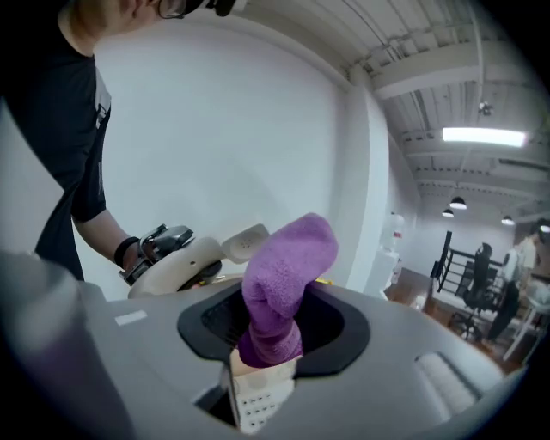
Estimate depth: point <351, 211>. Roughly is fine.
102 cm
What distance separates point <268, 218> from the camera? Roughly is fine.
85 cm
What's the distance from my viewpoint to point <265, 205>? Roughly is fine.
82 cm
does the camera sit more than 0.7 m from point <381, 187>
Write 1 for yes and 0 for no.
1
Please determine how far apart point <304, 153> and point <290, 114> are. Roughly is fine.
31 cm
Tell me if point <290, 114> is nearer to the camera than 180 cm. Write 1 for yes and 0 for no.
1
